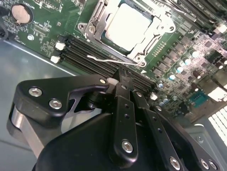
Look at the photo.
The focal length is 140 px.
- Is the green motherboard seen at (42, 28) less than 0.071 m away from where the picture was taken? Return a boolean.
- False
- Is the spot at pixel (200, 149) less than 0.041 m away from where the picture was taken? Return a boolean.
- False
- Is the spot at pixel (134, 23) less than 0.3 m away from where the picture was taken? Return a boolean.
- True
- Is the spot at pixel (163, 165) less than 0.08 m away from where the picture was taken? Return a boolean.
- True
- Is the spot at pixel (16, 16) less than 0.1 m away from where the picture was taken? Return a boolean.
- False
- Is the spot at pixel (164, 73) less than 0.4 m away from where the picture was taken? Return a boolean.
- True
